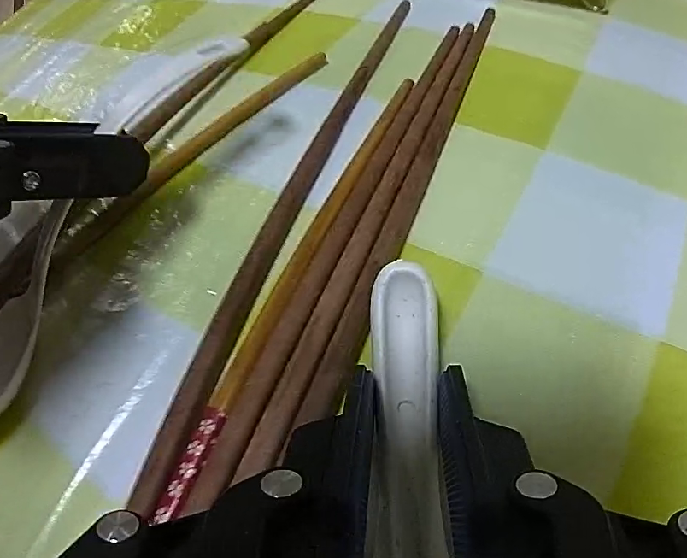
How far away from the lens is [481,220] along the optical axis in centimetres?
16.3

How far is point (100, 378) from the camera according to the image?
15.6 cm

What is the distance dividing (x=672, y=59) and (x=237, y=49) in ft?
0.684

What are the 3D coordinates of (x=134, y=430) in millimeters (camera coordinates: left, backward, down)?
(63, -144, 45)

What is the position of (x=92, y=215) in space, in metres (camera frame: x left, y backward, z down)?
(0.100, -0.192, -0.024)

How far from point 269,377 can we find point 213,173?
0.092m

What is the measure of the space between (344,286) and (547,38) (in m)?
0.159

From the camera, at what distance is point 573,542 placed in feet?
0.206

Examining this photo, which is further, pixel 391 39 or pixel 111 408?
pixel 391 39

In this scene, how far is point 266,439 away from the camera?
0.131 metres

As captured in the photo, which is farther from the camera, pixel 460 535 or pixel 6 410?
pixel 6 410

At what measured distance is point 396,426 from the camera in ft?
0.393

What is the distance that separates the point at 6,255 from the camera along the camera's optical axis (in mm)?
185

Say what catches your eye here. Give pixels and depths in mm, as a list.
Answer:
- short spoon (408, 339): 133 mm

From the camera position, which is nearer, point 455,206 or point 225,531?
point 225,531

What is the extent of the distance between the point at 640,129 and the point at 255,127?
0.154 meters

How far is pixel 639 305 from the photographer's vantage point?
13.6 cm

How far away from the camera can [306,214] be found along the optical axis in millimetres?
174
